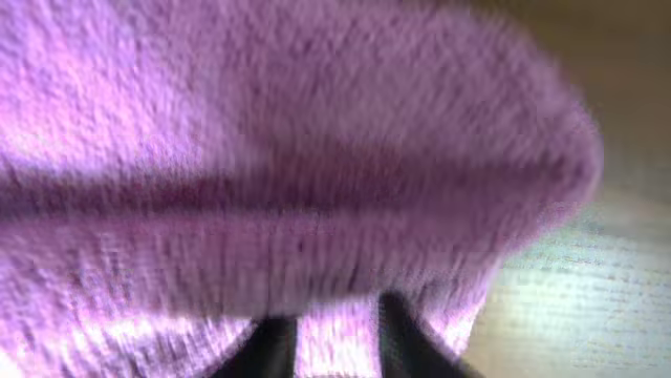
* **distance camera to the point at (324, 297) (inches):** 3.6
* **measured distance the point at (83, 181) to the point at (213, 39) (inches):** 1.6
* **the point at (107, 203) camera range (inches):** 2.9
